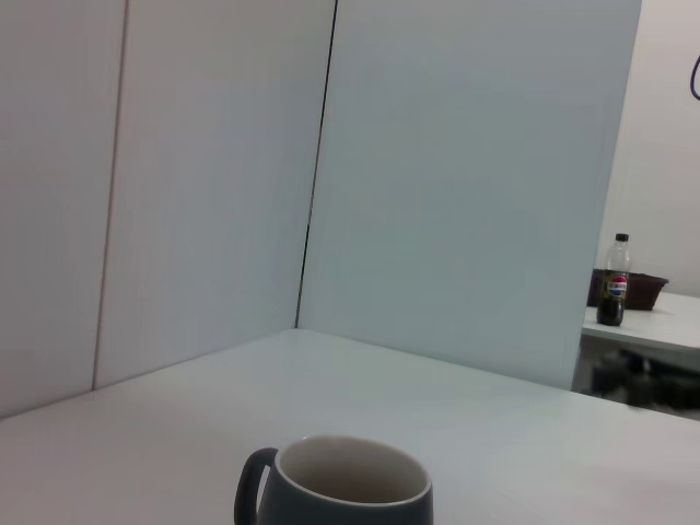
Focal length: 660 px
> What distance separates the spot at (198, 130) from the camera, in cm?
71.3 centimetres.
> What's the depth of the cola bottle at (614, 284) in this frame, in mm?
1667 millimetres.
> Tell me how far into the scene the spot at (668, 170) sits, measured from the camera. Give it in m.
2.217 metres.
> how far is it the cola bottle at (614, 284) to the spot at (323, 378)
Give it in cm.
113.7 centimetres.
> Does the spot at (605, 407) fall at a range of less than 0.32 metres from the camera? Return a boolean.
False
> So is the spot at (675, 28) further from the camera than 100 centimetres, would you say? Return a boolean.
True
